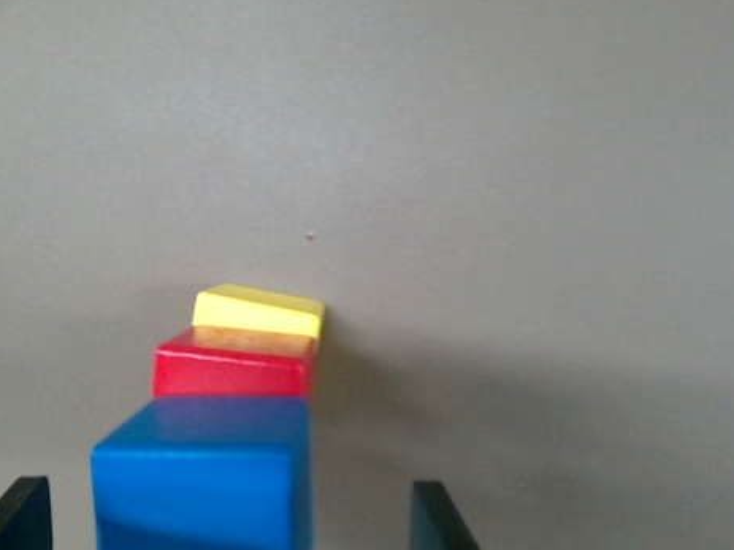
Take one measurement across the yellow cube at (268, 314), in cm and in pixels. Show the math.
Real size ≈ 5.1 cm
Edge pixels: (196, 302), (322, 323)
Apparent size = sqrt((322 - 196)^2 + (323 - 302)^2) = 128 px
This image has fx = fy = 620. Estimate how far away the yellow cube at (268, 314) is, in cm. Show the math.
Depth = focal length * real size / apparent size = 620 * 5.1 / 128 = 24.7 cm
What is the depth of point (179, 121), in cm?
28.8
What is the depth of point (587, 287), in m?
0.27
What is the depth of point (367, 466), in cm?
28.9
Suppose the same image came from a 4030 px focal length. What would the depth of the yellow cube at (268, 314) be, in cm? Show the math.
Depth = focal length * real size / apparent size = 4030 * 5.1 / 128 = 160.6 cm
